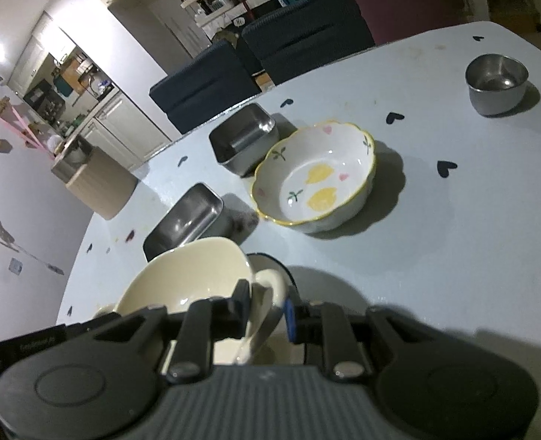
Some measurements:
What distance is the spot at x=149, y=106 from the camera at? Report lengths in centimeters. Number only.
207.6

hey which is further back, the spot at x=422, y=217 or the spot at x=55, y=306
spot at x=55, y=306

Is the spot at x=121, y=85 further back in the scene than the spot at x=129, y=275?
yep

